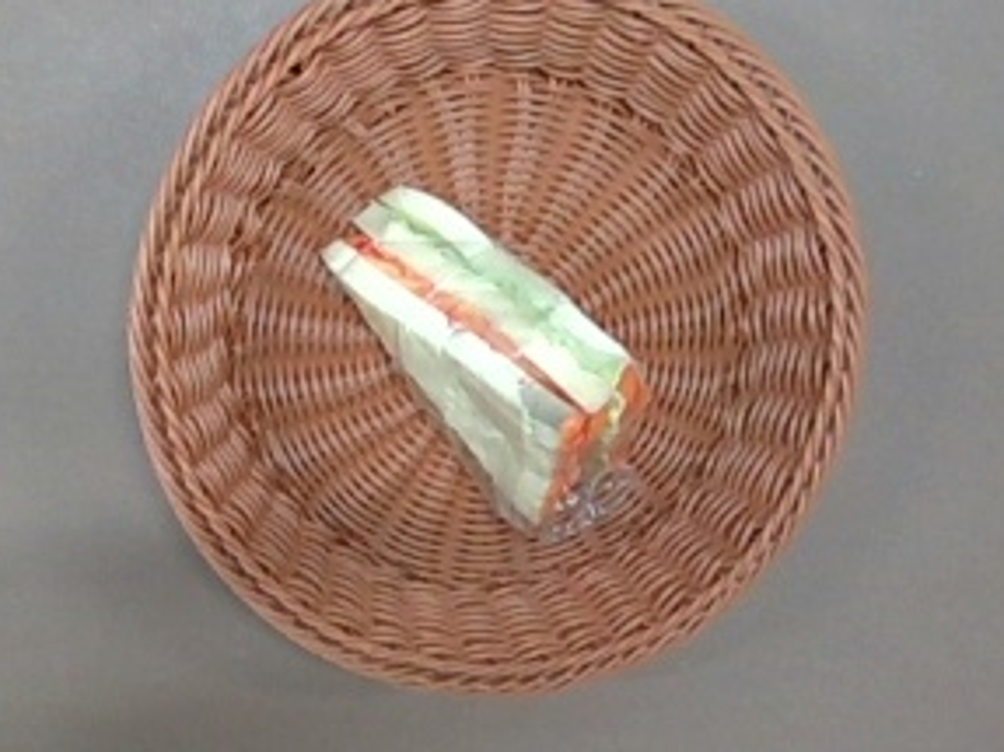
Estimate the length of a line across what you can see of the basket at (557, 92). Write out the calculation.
Real size ~ 28.9 cm
Opposite edges: (136, 275), (855, 364)
Size in the image = sqrt((855 - 136)**2 + (364 - 275)**2) = 724 px
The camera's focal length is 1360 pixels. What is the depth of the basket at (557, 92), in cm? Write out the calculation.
Depth = focal length * real size / size in the image = 1360 * 28.9 / 724 = 54.3 cm
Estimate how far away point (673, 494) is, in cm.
59.8
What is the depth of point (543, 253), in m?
0.57
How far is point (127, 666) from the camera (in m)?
0.63
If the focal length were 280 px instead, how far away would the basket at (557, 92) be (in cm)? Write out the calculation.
Depth = focal length * real size / size in the image = 280 * 28.9 / 724 = 11.2 cm
